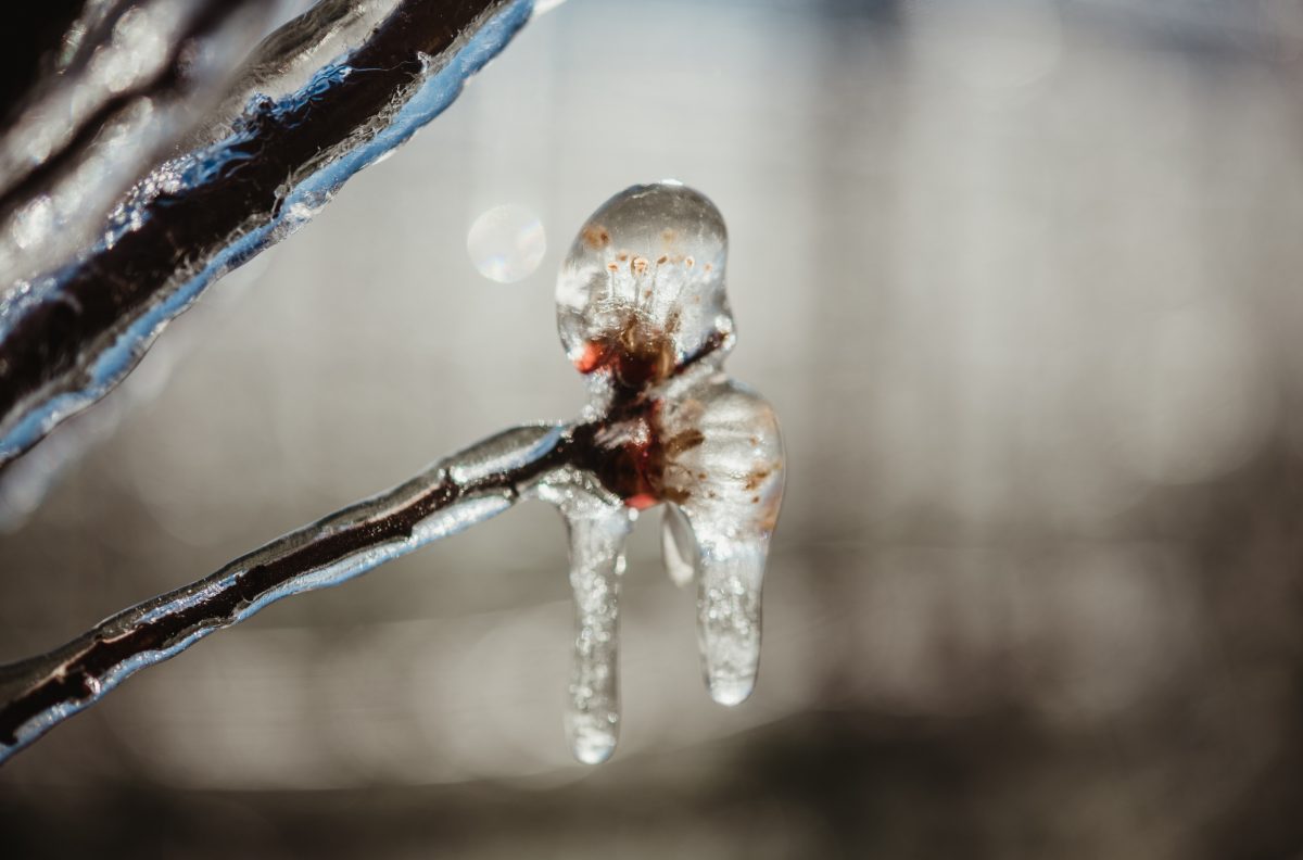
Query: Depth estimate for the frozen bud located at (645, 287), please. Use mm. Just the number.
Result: 120
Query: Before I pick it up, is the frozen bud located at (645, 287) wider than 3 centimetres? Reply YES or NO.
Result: NO.
